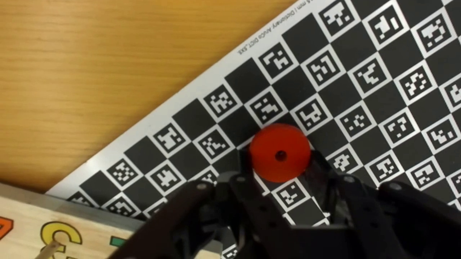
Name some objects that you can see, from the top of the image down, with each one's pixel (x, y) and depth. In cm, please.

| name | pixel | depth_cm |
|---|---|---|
| black white checkerboard | [374, 86] | 15.7 |
| wooden number board | [32, 225] | 16.9 |

